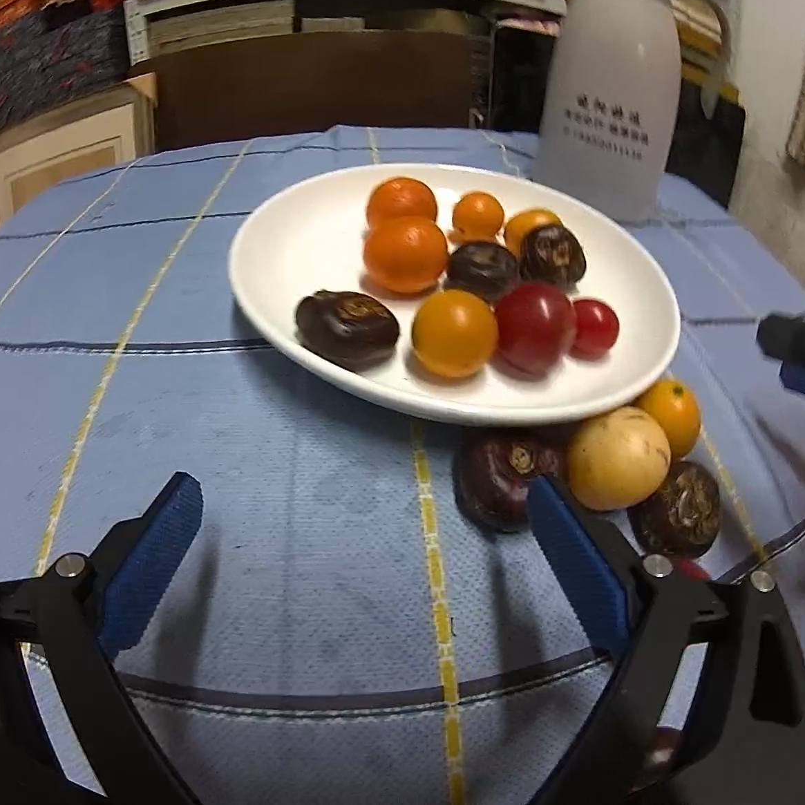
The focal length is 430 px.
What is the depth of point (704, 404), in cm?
18.3
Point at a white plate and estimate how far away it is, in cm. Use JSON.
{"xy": [301, 240], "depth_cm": 26.4}
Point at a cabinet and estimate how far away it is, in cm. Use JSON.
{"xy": [59, 157], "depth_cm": 84.8}
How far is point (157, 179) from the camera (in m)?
0.414
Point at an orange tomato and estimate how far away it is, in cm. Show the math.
Location: (455, 333)
Endpoints: (454, 289), (454, 383)
Span in pixels = 383 − 289 = 94 px
Real span ≈ 3.9 cm
Distance = focal length × real span ÷ span in pixels = 430 × 3.9 ÷ 94 = 17.8 cm
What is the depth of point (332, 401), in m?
0.188
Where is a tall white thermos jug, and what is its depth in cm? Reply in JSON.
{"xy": [612, 88], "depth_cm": 26.6}
